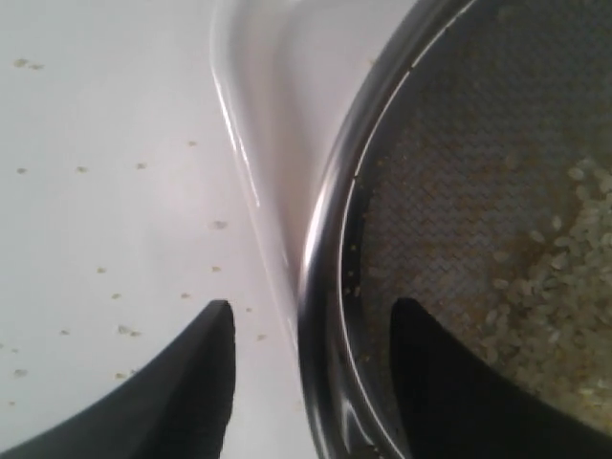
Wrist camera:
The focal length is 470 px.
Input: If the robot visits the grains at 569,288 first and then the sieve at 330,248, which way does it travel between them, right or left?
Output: Left
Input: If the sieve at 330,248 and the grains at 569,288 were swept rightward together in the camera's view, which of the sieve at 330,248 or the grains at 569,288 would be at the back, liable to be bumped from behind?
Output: The sieve
